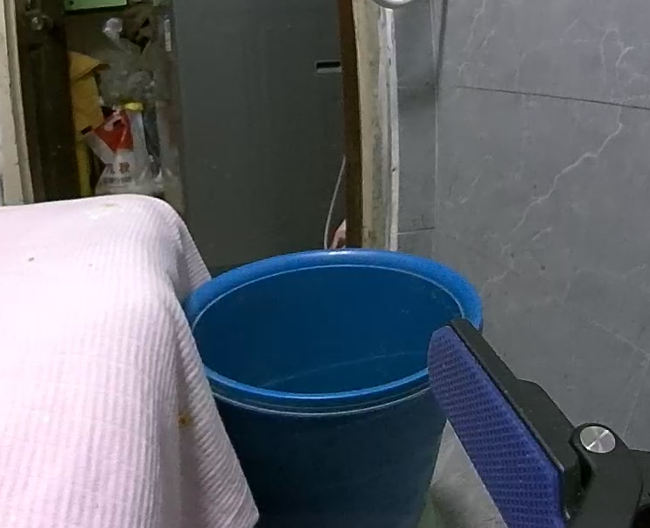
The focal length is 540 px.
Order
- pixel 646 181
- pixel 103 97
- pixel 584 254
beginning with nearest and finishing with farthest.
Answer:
pixel 646 181, pixel 584 254, pixel 103 97

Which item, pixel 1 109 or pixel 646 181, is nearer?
pixel 646 181

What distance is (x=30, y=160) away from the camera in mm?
898

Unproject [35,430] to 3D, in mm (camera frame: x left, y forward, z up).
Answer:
(115, 195, -75)

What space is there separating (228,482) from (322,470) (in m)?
0.083

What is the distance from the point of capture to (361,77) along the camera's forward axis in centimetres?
103.9

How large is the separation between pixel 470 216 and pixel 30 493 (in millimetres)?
942

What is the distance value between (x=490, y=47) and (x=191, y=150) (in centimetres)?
77.6

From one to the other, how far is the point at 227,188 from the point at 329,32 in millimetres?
495

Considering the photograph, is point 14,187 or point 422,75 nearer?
point 14,187

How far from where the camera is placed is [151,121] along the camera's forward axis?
5.976 ft

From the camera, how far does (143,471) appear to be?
0.221m

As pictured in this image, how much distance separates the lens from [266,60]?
1.288 meters

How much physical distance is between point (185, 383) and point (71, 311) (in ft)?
0.266

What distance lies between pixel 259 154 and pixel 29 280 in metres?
1.107

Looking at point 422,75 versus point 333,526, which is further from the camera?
point 422,75

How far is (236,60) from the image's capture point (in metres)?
1.257

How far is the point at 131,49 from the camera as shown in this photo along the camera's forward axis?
172.0cm

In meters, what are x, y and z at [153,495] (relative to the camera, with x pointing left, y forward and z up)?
(0.072, 0.223, -0.109)

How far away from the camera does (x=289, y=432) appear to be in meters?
0.370

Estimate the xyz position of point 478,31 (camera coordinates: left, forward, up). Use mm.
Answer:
(-287, 862, 389)

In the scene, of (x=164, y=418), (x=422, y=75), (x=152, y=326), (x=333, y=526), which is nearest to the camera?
(x=164, y=418)

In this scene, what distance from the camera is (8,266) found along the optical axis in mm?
312
